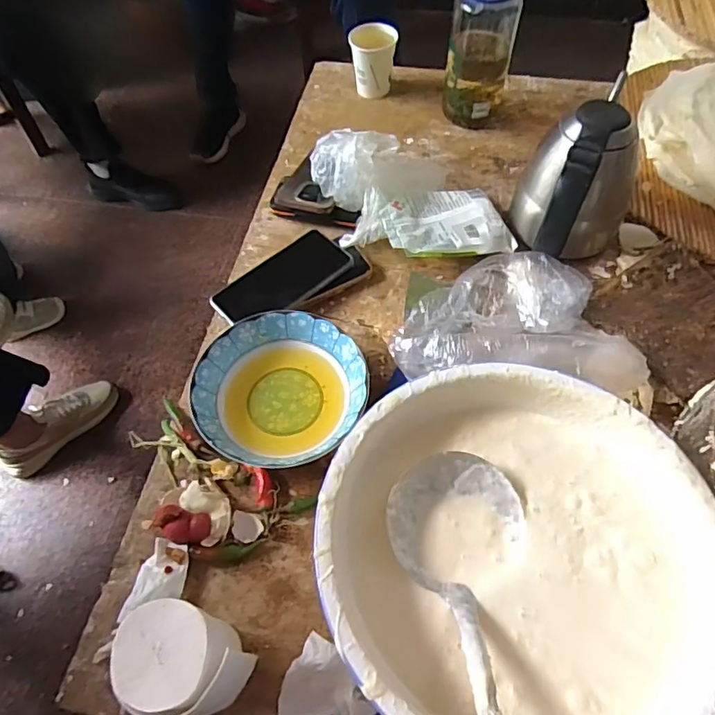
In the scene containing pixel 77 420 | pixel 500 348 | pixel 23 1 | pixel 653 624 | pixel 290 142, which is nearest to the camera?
pixel 653 624

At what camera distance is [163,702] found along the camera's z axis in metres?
0.312

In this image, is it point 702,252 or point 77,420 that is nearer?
point 702,252

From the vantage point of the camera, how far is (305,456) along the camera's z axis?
18.97 inches

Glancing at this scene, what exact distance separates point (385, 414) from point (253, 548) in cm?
17.5

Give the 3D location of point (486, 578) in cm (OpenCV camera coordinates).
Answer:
(10.1, 17.4, 41.3)

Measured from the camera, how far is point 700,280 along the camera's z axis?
59.8 centimetres

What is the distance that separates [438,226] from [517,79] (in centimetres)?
37.4

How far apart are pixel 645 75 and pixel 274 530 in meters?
0.859

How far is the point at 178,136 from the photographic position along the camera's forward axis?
67.25 inches

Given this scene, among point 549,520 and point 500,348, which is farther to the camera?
point 500,348

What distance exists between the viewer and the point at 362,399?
517 mm

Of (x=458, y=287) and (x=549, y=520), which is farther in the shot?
(x=458, y=287)

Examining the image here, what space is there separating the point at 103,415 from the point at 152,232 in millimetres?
502

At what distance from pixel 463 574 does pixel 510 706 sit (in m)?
0.090

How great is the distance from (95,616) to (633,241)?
70.1 centimetres

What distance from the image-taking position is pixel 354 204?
0.665 m

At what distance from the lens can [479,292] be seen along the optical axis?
0.596m

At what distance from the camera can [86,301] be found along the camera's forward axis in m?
1.232

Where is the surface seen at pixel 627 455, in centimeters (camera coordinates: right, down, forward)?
(22.5, 8.2, 44.0)

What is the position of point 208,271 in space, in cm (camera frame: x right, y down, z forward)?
(-35.5, -20.5, 125.1)

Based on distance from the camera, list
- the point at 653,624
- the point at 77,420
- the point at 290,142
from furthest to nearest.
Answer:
the point at 77,420, the point at 290,142, the point at 653,624

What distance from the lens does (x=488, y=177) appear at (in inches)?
29.06
